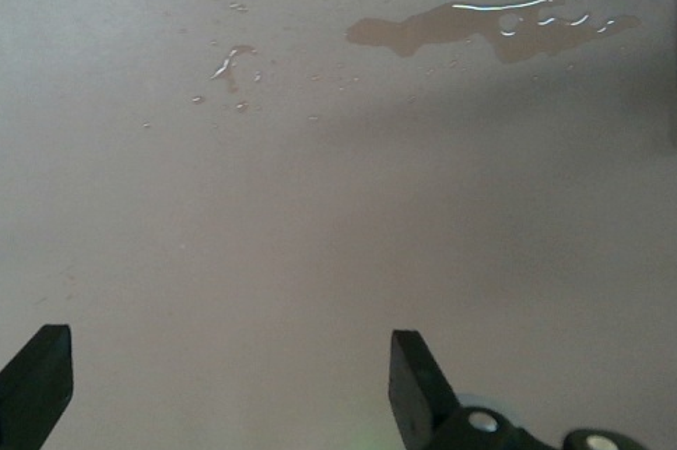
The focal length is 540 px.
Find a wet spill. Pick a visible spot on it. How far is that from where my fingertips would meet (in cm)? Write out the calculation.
Where the fingertips would meet: pixel (231, 360), depth ≈ 16.4 cm
Wet spill: pixel (486, 28), depth ≈ 51.2 cm
Ahead = object depth − fingertip depth = 51.2 − 16.4 = 34.8 cm
Right of the fingertips ≈ 21.9 cm
Down from the fingertips ≈ -18.3 cm
Straight-line distance = √(ahead² + right² + down²) = √(34.8² + 21.9² + (-18.3)²) = 45.0 cm
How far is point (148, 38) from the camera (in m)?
0.514
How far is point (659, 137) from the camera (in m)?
0.542
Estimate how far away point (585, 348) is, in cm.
60.8
